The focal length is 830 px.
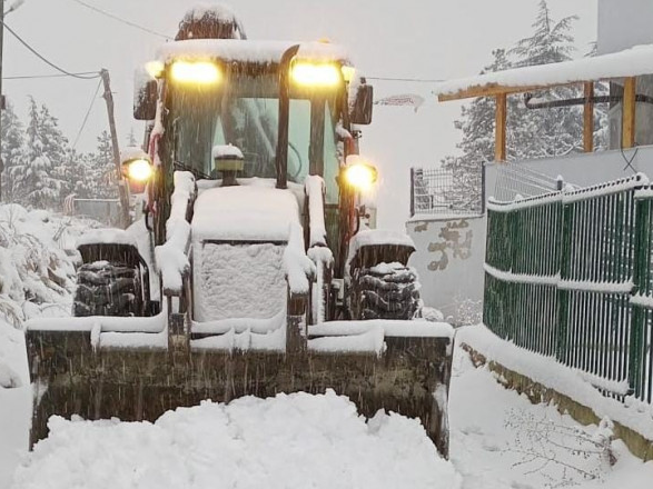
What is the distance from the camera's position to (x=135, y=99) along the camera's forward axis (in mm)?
6339

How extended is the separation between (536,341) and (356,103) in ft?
10.1

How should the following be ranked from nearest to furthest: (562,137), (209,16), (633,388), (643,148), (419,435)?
(419,435)
(633,388)
(209,16)
(643,148)
(562,137)

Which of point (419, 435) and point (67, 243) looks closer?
point (419, 435)

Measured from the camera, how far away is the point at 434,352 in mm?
5133

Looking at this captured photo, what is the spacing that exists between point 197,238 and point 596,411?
3219 mm

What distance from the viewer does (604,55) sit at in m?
18.4

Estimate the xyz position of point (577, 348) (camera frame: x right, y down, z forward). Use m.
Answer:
(2.04, 0.84, 6.86)

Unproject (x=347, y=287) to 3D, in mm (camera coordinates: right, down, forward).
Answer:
(159, 326, 6346)

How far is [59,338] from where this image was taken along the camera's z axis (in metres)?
4.94

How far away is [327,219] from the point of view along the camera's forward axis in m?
6.71

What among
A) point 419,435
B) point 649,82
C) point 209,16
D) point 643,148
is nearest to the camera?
point 419,435

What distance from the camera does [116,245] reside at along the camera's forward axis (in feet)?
19.5

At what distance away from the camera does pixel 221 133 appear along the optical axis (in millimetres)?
6516

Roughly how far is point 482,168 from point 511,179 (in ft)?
3.62

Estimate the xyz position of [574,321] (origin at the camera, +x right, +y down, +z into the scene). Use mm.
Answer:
(2035, 636, 6949)

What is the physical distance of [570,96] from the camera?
1587 inches

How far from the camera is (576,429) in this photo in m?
5.86

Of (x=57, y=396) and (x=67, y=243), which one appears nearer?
(x=57, y=396)

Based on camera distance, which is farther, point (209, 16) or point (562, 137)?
point (562, 137)

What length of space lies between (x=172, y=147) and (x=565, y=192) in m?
3.45

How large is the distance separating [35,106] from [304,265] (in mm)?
54056

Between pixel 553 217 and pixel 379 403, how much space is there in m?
3.22
